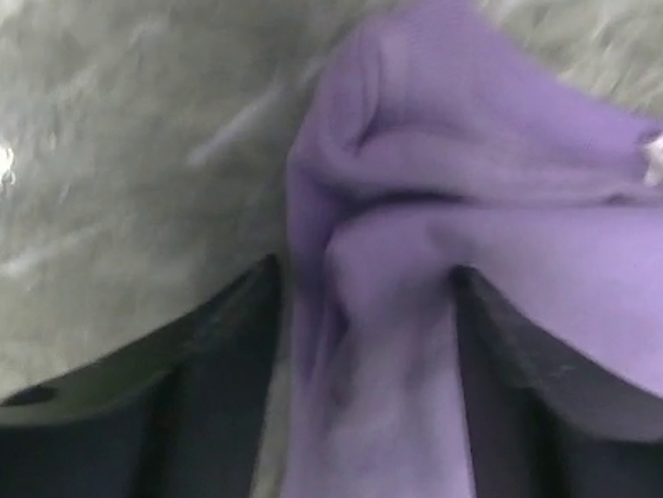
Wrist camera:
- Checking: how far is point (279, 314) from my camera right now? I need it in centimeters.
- Close to 16.1 cm.
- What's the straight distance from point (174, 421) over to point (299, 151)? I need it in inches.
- Looks like 2.9 in.
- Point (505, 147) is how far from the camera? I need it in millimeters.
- Roughly 155 mm.
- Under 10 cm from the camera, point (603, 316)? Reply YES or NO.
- NO.
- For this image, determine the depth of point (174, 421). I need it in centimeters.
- About 8.7 cm.
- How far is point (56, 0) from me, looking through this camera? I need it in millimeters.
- It's 123 mm away.
